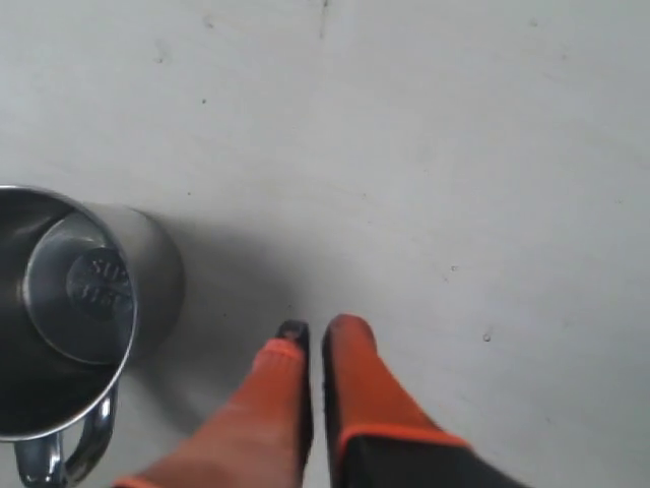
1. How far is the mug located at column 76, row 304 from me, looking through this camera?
24.0 centimeters or so.
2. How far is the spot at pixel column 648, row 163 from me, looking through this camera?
24.9 centimeters or so.
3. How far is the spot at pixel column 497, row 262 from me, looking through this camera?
24.7 centimeters or so.
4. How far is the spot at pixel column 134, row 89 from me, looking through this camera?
24.6 centimeters or so.
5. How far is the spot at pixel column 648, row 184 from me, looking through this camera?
24.9 centimeters or so.
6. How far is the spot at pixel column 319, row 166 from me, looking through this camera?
24.7 centimeters or so.
